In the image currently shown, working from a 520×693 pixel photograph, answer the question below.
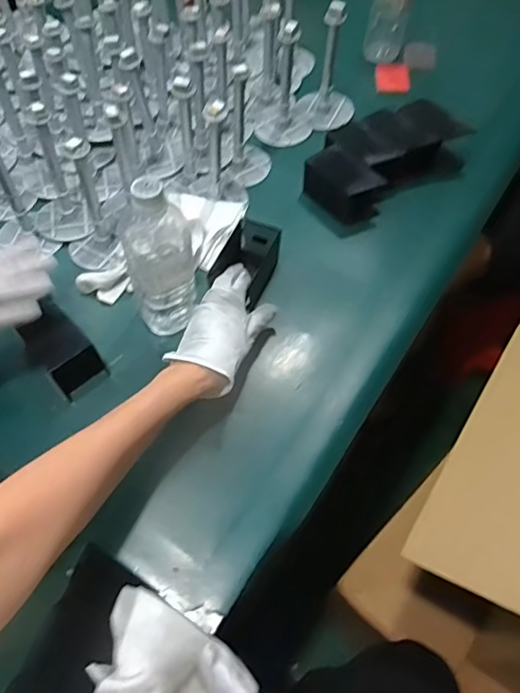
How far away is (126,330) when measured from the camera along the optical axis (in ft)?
2.03

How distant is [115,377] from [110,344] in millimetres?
55

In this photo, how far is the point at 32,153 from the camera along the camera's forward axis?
2.522 feet

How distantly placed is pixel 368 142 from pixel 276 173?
0.456ft

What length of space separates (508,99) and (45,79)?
0.73m

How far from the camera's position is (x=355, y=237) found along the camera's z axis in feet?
2.34

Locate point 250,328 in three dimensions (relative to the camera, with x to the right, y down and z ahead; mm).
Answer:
(-12, -19, 559)

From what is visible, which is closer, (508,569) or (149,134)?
(508,569)

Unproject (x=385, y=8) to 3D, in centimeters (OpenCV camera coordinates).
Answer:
(20.3, -55.3, 86.2)

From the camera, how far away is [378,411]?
1116mm

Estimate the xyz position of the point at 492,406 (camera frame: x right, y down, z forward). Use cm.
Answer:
(31.2, 8.1, 71.0)

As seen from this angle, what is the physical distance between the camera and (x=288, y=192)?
767 mm

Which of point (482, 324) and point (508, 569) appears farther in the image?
point (482, 324)

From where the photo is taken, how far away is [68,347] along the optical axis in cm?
57.4

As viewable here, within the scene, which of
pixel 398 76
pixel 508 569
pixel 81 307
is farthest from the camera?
pixel 398 76

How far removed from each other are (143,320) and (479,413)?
1.524ft

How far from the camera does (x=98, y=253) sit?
0.68 metres

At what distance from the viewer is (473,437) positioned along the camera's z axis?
687 millimetres

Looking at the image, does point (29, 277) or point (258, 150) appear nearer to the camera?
point (29, 277)

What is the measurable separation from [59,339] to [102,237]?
170 mm

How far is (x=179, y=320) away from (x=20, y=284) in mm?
179

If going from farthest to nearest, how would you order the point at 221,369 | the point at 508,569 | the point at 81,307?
the point at 81,307 → the point at 508,569 → the point at 221,369

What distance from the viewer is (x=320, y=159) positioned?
2.384 feet
